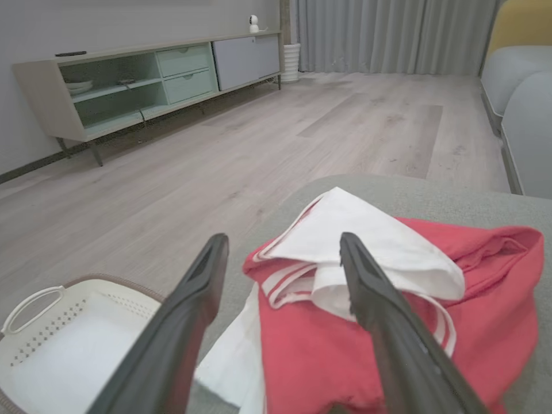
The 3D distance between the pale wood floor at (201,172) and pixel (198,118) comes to 3.2 feet.
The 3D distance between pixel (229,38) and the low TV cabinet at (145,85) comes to 2.4 feet.
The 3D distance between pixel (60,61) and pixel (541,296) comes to 5.6 feet.
